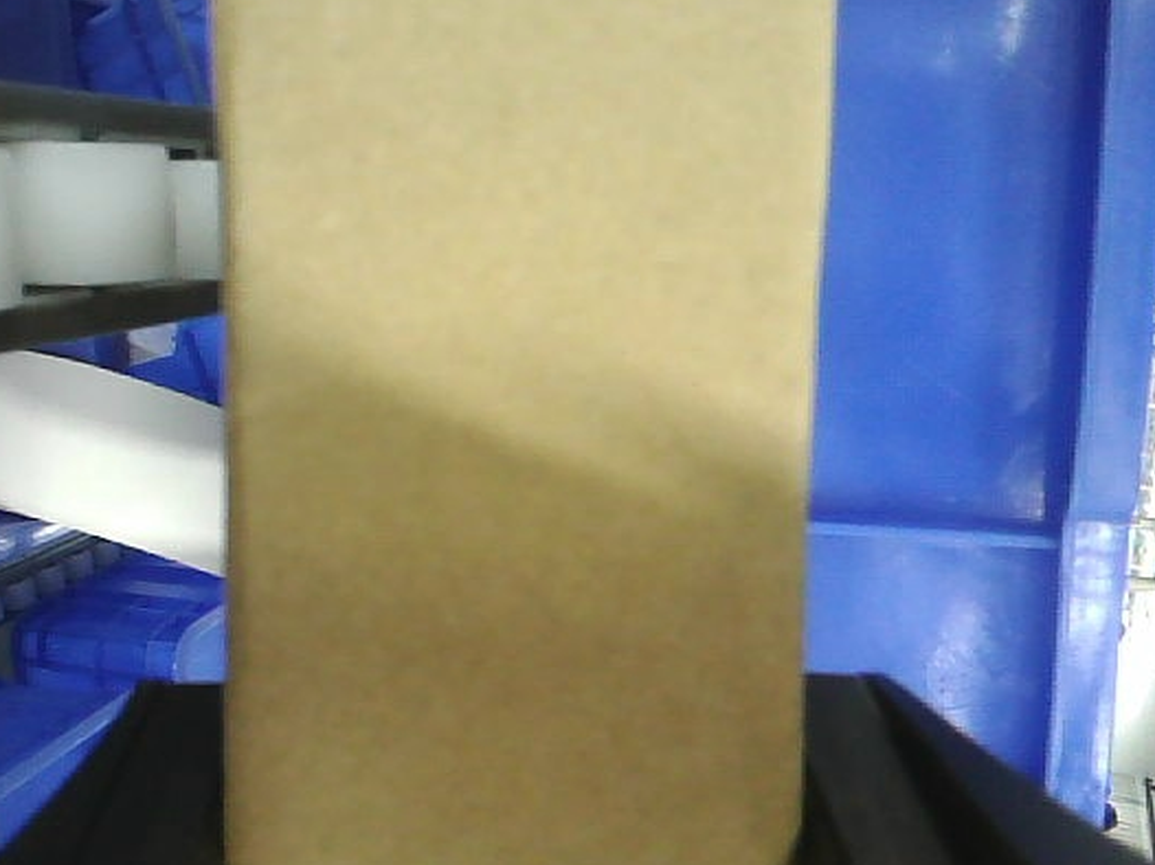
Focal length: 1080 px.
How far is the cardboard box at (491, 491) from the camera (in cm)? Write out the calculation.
True size ~ 4.7 cm
Opposite edges: (229, 491), (806, 491)
Size in the image = 806 - 229 = 577 px
Depth = focal length * true size / size in the image = 1080 * 4.7 / 577 = 8.8 cm
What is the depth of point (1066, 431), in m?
0.291
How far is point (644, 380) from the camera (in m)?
0.086
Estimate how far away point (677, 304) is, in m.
0.085
